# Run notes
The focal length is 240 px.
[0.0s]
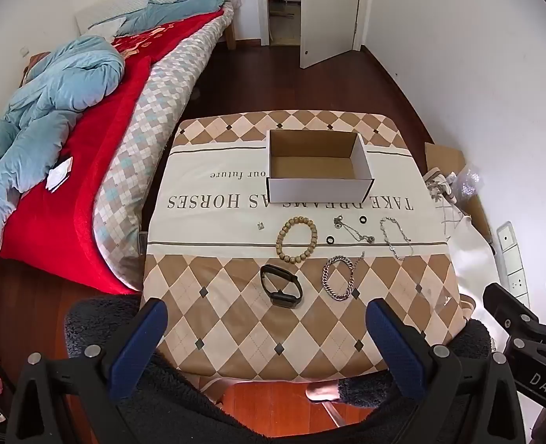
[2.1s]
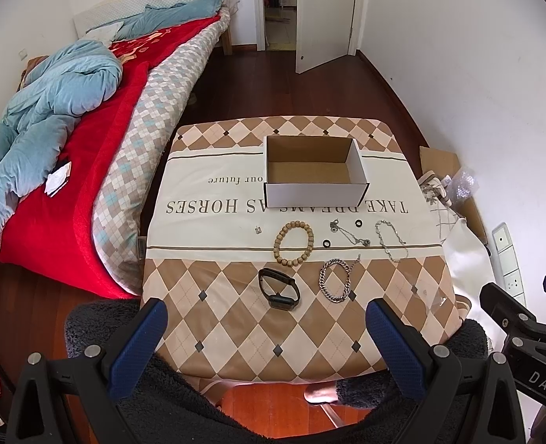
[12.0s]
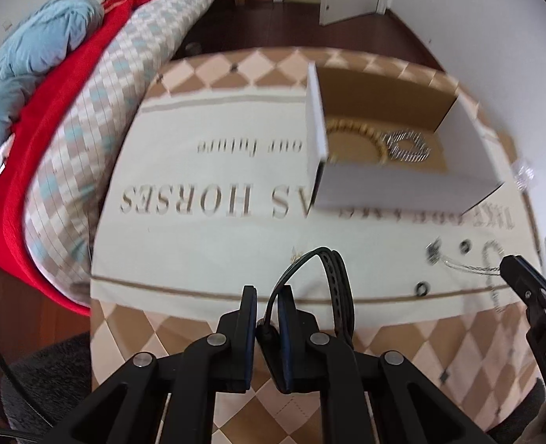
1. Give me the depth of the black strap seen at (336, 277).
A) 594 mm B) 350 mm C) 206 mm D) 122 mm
D
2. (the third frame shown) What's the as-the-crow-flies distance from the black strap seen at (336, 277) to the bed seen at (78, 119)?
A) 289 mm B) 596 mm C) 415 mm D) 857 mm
C
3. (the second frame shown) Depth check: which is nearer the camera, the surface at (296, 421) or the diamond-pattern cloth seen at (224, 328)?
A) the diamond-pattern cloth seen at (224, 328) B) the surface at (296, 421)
A
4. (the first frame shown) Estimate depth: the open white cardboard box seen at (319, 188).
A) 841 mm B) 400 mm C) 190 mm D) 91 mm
B
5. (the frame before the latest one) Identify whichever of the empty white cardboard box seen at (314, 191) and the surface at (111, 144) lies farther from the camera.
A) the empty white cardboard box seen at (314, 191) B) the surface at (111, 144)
B
